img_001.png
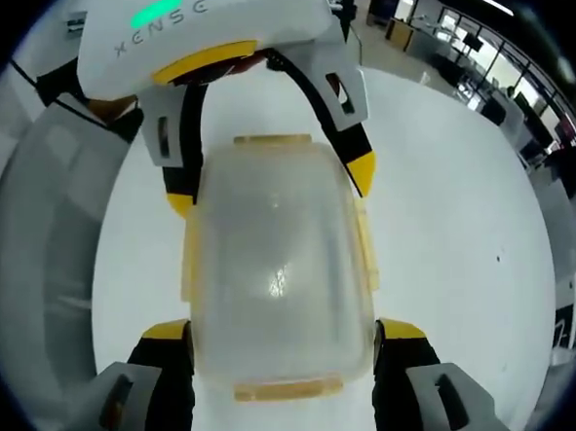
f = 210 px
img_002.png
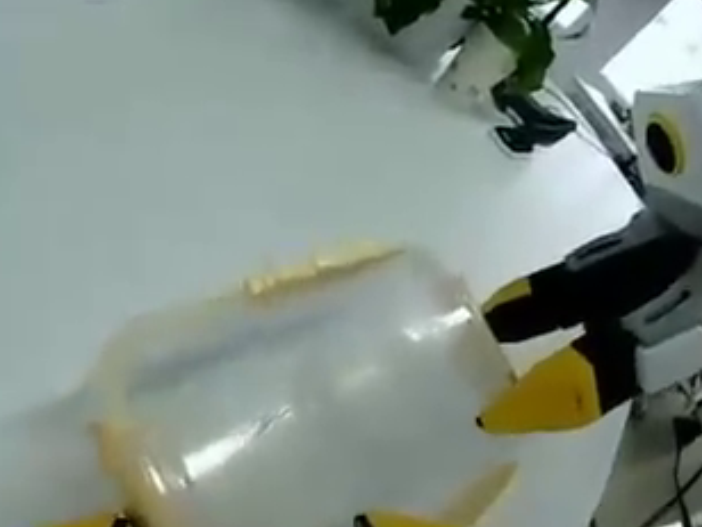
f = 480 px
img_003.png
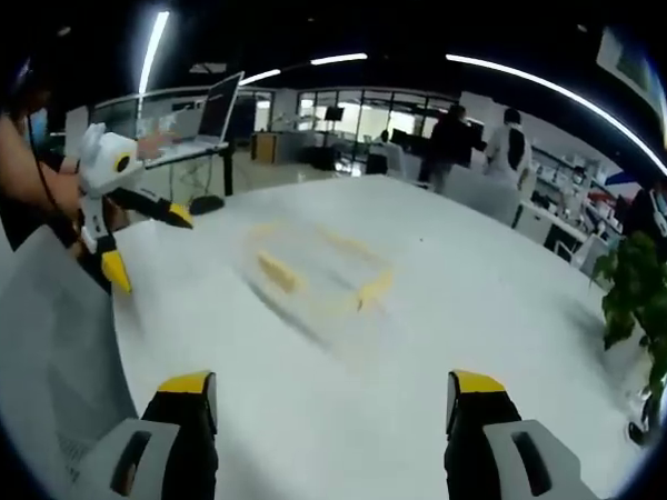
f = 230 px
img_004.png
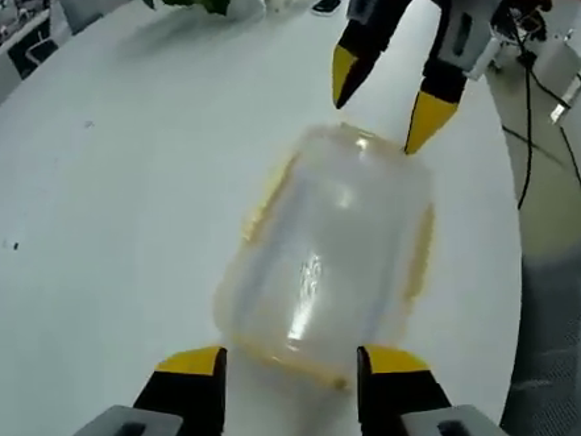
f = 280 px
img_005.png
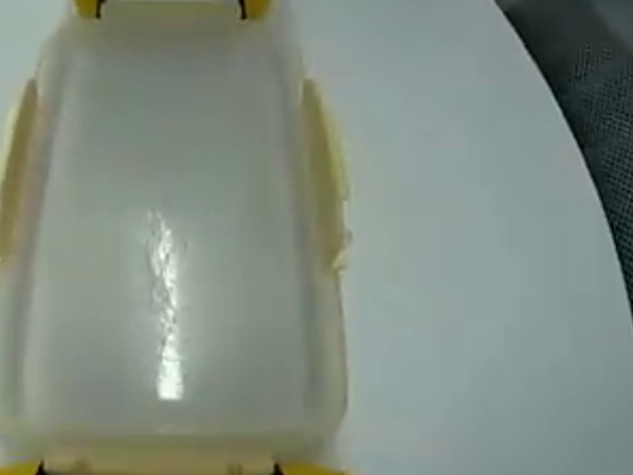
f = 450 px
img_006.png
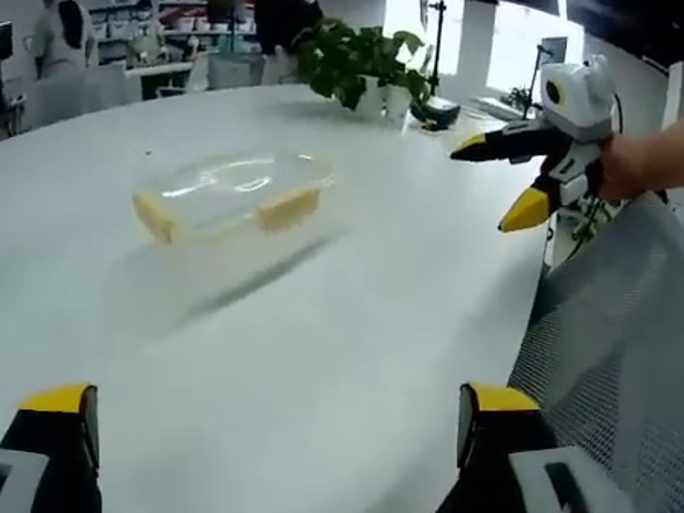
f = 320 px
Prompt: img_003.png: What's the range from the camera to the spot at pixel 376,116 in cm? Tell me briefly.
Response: About 445.1 cm from the camera.

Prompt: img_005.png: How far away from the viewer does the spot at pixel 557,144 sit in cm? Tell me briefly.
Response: 22.4 cm.

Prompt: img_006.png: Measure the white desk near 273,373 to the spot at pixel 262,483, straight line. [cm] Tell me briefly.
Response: Close to 7.6 cm.

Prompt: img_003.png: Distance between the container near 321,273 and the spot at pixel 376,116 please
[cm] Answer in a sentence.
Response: My estimate is 512.4 cm.

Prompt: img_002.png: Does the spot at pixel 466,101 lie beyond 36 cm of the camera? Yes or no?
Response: yes

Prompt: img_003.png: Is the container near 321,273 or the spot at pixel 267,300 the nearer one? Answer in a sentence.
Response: Pretty sure it's the spot at pixel 267,300.

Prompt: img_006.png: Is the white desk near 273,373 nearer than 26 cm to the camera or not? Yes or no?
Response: yes

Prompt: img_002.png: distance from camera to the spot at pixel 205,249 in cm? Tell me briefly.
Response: 24.0 cm or so.

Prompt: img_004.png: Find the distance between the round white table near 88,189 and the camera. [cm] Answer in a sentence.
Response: I'd estimate 28.2 cm.

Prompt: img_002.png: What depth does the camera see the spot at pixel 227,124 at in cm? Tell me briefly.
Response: 30.2 cm, roughly.

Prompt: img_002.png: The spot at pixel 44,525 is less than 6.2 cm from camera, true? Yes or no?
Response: no

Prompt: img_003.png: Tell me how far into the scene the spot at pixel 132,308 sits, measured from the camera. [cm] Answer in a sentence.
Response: It's 23.5 cm away.

